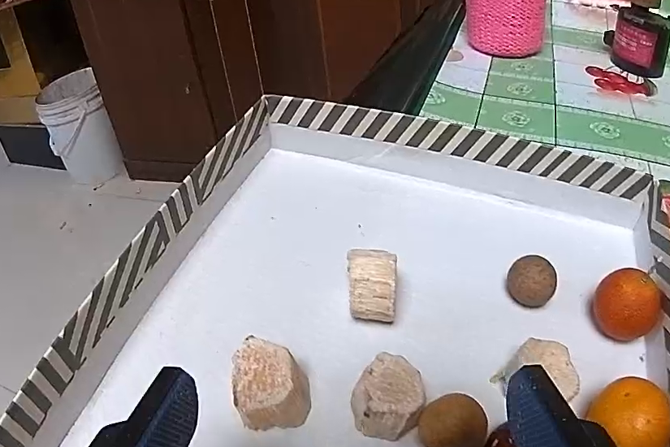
Q: The beige chunk at pixel (269, 387) — how wide is it in reality?
A: 27 mm
